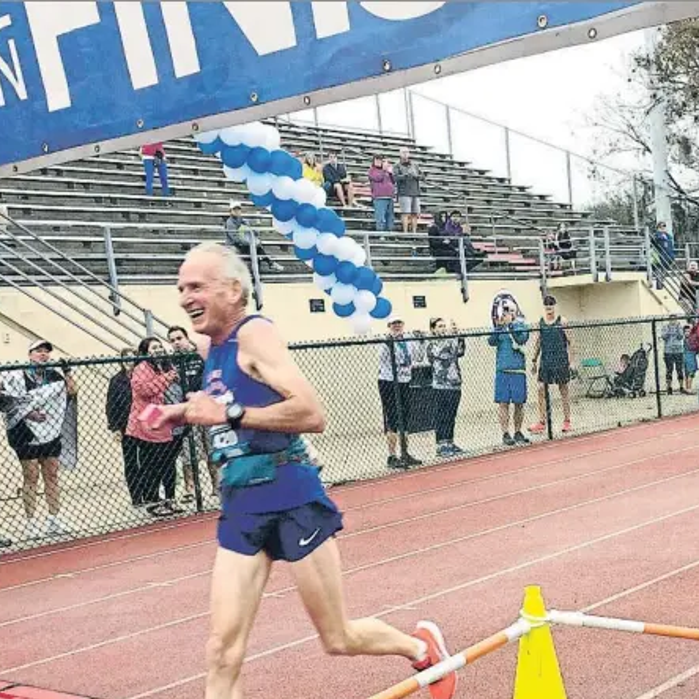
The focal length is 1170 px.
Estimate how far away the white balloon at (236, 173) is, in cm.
960.9
